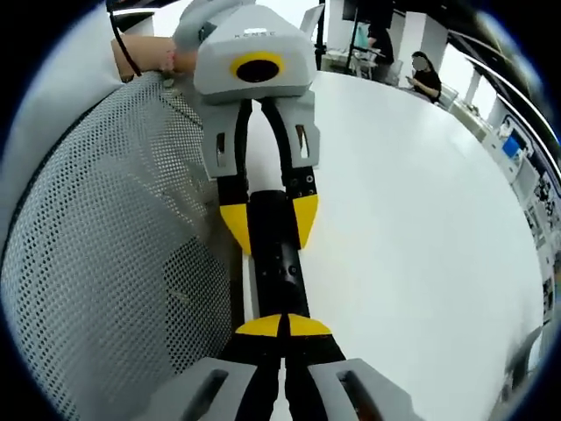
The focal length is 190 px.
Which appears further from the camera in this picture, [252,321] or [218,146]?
[218,146]

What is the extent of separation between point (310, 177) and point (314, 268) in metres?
0.079

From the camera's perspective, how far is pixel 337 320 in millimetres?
136

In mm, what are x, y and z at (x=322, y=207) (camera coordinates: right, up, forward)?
(42, 18, 194)

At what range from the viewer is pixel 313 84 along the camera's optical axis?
0.432 m

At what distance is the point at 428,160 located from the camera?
0.865ft

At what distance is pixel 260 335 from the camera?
0.078 meters

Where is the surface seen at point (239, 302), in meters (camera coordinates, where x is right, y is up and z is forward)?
(-0.036, -0.066, 0.145)

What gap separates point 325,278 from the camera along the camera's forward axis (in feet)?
0.509

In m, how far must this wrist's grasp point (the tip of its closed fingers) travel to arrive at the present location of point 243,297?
0.048

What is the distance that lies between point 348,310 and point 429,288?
10.3cm

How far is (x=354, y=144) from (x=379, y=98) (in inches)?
14.46

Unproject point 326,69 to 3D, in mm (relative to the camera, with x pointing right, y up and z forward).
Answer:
(507, 1775, 1530)

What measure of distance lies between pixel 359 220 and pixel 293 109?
0.429ft

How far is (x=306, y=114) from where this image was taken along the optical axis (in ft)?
0.389

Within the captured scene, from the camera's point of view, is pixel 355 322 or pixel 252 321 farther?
pixel 355 322

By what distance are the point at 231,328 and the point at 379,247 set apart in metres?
0.159

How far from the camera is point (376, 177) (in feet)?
0.734

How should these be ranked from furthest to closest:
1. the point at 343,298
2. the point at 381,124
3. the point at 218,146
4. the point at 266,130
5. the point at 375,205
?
the point at 381,124 → the point at 266,130 → the point at 375,205 → the point at 343,298 → the point at 218,146

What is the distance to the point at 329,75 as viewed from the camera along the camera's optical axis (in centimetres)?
52.5

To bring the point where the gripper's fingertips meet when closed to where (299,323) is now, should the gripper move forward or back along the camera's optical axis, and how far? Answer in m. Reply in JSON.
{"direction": "back", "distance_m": 0.035}

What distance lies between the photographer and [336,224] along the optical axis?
7.26 inches

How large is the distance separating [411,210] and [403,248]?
6.4 centimetres

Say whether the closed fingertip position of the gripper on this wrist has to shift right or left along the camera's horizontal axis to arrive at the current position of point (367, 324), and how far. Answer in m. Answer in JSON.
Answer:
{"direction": "right", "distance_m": 0.063}

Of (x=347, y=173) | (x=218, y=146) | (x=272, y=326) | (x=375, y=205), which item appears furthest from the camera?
(x=347, y=173)

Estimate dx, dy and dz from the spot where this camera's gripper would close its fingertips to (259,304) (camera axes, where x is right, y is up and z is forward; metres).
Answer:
(-0.030, -0.008, 0.007)

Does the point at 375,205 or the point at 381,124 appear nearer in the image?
the point at 375,205
